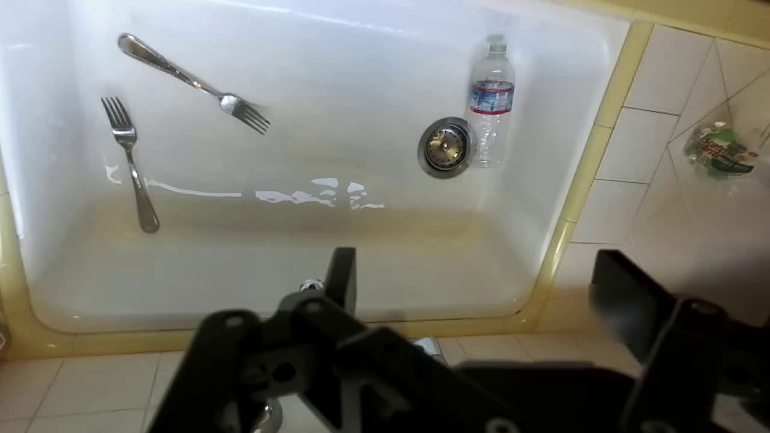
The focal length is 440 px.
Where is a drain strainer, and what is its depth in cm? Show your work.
Location: (445, 149)
Edges: (446, 118), (446, 177)
Size in the image = 177 - 118 = 59 px
Real size ~ 10.6 cm
Distance from the camera = focal length * real size / size in the image = 440 * 10.6 / 59 = 79.1 cm
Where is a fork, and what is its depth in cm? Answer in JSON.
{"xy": [233, 104], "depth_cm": 64.3}
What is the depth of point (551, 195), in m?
0.698
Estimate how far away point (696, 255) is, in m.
0.775
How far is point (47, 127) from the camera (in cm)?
52.5
